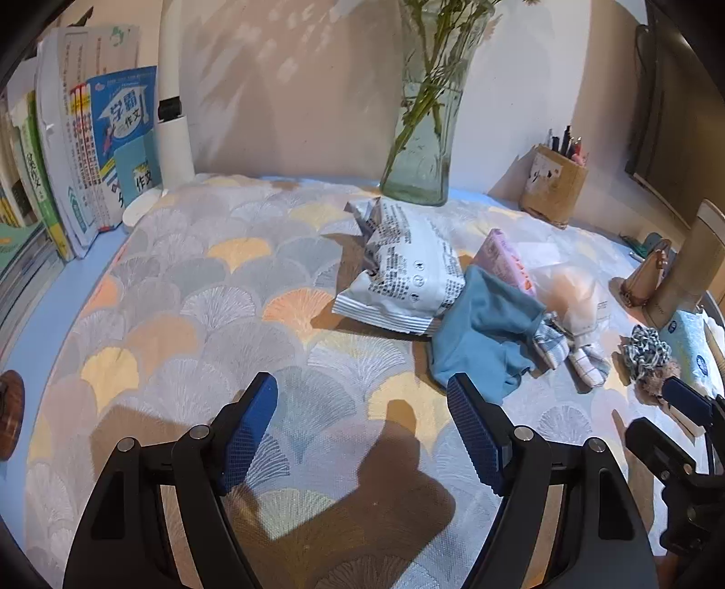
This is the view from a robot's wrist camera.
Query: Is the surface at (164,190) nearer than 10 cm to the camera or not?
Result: No.
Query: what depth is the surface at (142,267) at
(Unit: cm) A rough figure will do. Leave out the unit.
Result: 19
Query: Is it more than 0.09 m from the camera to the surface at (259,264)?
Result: Yes.
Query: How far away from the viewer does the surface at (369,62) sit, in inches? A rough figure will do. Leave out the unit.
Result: 11
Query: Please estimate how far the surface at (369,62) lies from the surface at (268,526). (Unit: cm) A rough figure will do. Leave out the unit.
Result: 46
